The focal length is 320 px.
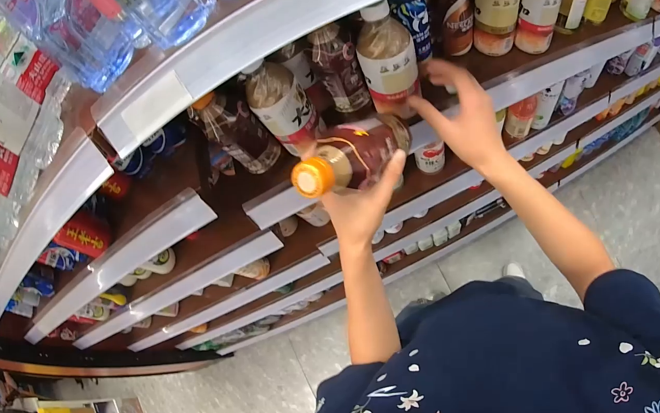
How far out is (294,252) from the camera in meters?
0.88

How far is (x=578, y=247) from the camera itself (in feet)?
0.97

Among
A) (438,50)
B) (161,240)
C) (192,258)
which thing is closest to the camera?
(161,240)

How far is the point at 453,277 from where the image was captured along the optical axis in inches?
56.73

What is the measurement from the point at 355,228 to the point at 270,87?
0.18m

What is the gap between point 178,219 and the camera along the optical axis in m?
0.39

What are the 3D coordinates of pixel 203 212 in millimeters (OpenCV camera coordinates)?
(-165, 9, 390)

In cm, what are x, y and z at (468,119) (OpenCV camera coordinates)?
(14.7, -9.4, 30.9)

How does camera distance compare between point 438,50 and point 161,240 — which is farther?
point 438,50

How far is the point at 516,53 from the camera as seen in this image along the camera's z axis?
0.41 metres

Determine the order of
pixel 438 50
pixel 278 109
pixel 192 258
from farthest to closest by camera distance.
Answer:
1. pixel 192 258
2. pixel 438 50
3. pixel 278 109

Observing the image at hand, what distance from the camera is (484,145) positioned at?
1.034 feet

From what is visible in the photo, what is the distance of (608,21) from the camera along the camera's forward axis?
36.0 cm

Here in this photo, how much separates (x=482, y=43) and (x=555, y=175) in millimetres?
1099

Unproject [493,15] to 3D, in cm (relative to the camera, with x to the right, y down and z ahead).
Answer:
(21.7, -26.7, 33.9)

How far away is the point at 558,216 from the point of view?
0.31m

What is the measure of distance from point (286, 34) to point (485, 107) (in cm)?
22.7

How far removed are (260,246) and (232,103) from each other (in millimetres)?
302

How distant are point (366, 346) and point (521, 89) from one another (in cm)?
44.8

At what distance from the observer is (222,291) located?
0.88 metres

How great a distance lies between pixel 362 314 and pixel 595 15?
2.101 ft

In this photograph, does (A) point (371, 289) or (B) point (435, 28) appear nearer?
(A) point (371, 289)

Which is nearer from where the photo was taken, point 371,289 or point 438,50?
point 371,289
